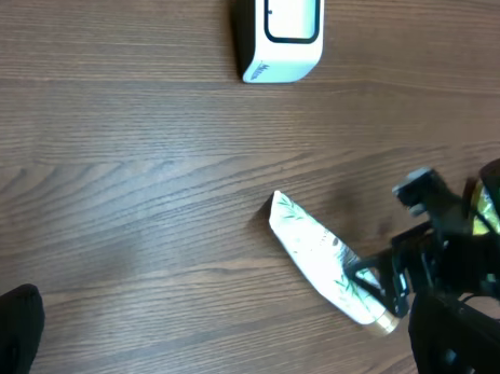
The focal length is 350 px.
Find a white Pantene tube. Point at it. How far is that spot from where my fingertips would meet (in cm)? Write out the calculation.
Where the fingertips would meet: pixel (218, 305), depth ≈ 9.5 cm
White Pantene tube: pixel (321, 254), depth ≈ 39.6 cm
Forward = object depth - fingertip depth = 39.6 - 9.5 = 30.1 cm
Right of the fingertips ≈ 11.3 cm
Down from the fingertips ≈ 5.0 cm
Distance = √(forward² + right² + down²) = √(30.1² + 11.3² + 5.0²) = 32.5 cm
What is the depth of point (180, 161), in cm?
39.3
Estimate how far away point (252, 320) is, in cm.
40.0
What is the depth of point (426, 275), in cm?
32.4
